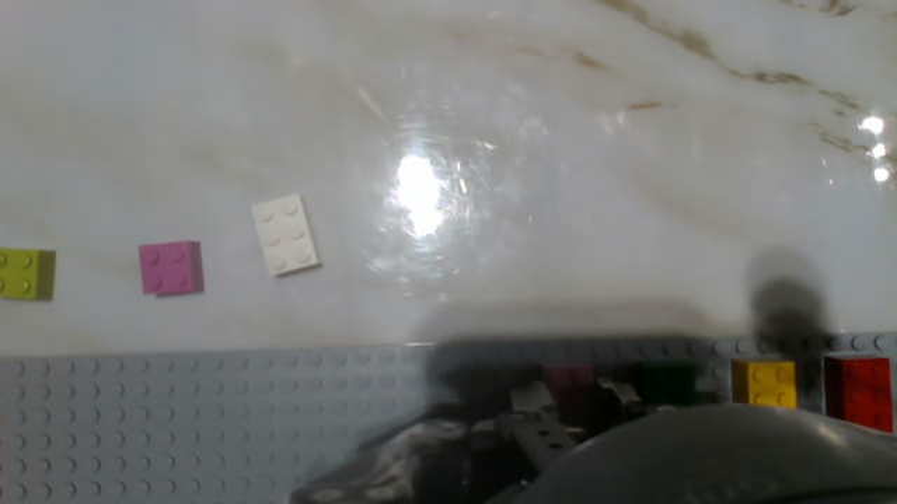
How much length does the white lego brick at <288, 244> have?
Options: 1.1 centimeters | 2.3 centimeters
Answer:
2.3 centimeters
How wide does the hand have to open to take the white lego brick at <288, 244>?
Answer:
1.5 centimeters
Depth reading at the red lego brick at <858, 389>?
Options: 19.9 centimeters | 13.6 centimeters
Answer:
19.9 centimeters
